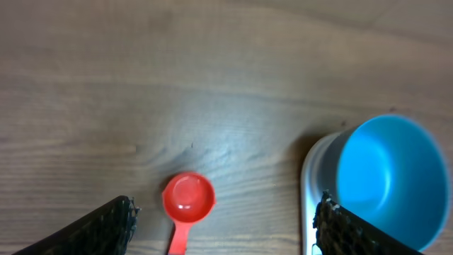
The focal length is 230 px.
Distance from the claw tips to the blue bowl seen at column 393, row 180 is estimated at 36 centimetres.
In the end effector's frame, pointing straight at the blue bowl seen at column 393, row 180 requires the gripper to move down.
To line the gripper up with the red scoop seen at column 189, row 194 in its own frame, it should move 5 centimetres left and 14 centimetres down.
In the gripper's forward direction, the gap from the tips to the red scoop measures 16 centimetres.
